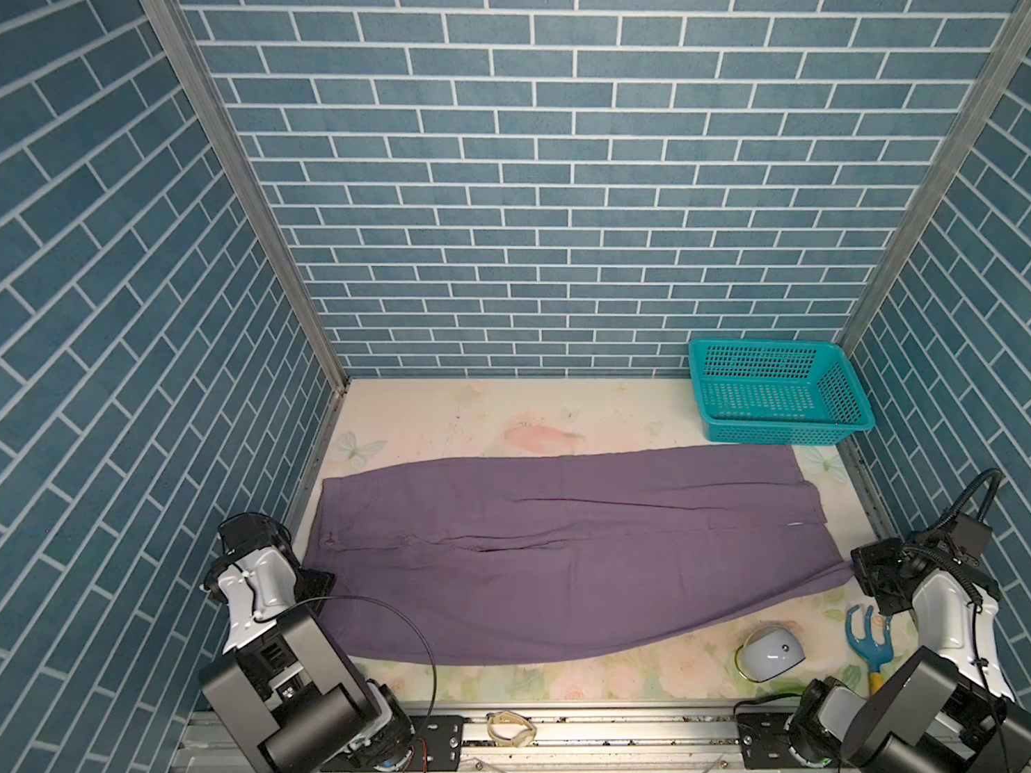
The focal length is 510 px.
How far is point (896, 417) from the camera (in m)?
1.02
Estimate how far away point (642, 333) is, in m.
1.17
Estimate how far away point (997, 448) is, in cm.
79.0
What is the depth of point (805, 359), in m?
1.19
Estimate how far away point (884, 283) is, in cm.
103.5
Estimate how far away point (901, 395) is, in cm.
100.2
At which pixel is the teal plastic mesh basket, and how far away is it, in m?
(744, 391), 1.217 m
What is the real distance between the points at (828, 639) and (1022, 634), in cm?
25.6
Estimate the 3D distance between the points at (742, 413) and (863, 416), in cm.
24.0
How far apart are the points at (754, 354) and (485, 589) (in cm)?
79.4
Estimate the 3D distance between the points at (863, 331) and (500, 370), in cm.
83.4
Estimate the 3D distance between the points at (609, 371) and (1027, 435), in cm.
78.1
